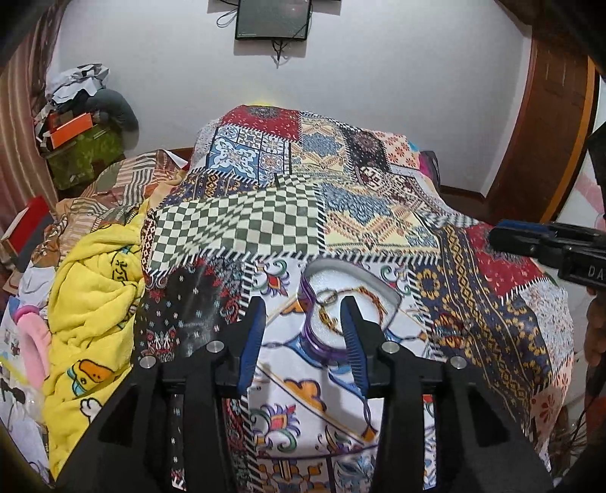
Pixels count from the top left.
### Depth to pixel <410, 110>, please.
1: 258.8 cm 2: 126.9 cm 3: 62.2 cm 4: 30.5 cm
2

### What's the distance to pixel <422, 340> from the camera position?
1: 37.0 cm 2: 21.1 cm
2

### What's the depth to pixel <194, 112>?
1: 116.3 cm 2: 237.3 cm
1

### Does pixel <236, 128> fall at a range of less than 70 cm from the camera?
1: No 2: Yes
2

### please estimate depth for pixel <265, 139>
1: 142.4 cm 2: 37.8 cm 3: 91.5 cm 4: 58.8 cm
4

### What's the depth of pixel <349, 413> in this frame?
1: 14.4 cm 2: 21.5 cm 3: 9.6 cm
1

